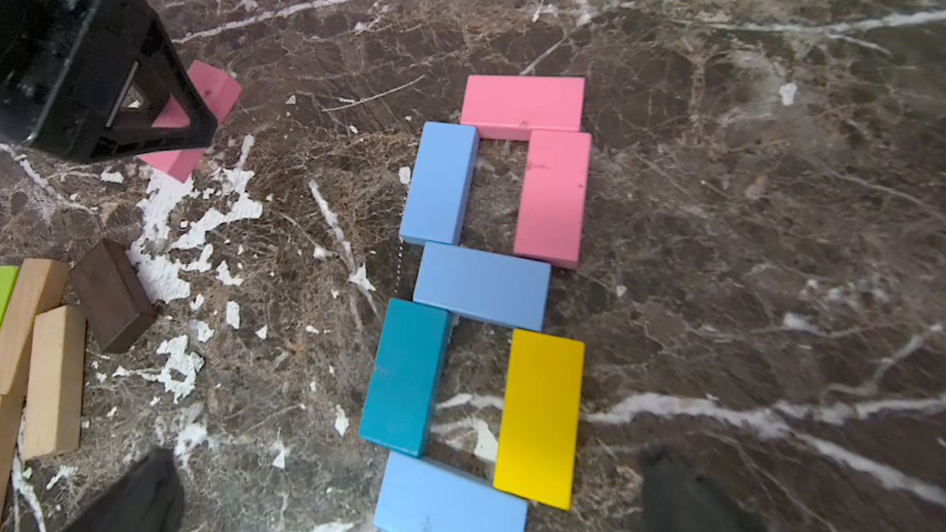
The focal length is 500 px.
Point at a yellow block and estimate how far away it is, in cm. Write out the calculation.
Pixel: (538, 419)
Edge pixels: (503, 414), (577, 424)
Apparent size = sqrt((577 - 503)**2 + (424 - 414)**2) = 75 px
Actual size ~ 3.0 cm
Distance = focal length * actual size / apparent size = 500 * 3.0 / 75 = 20.0 cm
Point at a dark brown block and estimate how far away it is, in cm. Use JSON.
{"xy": [120, 308], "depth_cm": 28.4}
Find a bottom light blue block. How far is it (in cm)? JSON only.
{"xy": [439, 508], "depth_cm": 20.5}
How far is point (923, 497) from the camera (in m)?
0.177
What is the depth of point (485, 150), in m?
0.270
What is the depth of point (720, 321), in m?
0.213
